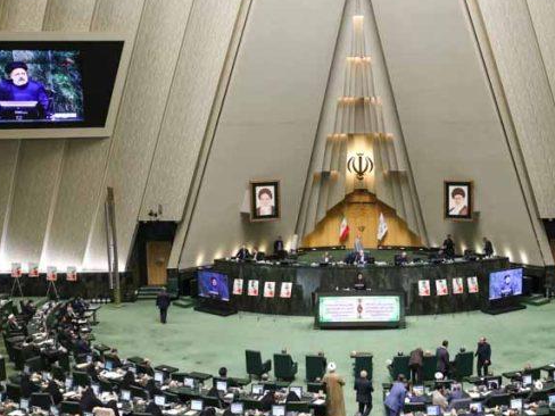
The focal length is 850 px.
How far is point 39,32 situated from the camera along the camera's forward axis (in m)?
29.6

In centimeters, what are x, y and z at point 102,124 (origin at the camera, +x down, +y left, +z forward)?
(-291, 610, 3094)

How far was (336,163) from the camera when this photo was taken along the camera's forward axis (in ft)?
129

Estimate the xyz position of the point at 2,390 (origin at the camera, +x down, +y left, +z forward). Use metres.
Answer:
(3.82, 5.69, 18.11)

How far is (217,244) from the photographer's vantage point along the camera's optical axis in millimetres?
34714

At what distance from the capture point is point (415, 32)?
32.5m

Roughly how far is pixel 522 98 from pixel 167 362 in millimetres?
15829

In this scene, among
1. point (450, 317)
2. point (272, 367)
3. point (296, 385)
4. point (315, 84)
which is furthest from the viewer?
point (315, 84)

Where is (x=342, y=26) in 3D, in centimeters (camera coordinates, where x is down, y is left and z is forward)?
(-775, -284, 3682)

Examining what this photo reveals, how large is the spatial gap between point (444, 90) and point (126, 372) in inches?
723

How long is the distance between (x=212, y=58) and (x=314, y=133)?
6.58m

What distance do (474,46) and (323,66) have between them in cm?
673

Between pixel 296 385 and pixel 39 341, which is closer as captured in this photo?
pixel 296 385

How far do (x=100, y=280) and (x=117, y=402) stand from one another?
17020 mm

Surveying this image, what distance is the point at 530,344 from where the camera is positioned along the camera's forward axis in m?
24.7

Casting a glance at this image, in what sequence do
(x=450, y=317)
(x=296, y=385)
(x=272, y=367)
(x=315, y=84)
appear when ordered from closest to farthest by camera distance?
1. (x=296, y=385)
2. (x=272, y=367)
3. (x=450, y=317)
4. (x=315, y=84)

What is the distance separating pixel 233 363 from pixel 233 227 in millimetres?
12087

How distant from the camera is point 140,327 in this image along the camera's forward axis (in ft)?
94.6

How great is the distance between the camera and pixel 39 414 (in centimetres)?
1643

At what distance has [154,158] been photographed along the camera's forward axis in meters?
32.5

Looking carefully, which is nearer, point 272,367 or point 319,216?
point 272,367

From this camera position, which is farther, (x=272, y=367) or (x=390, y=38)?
(x=390, y=38)

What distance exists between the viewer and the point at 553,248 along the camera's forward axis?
111ft
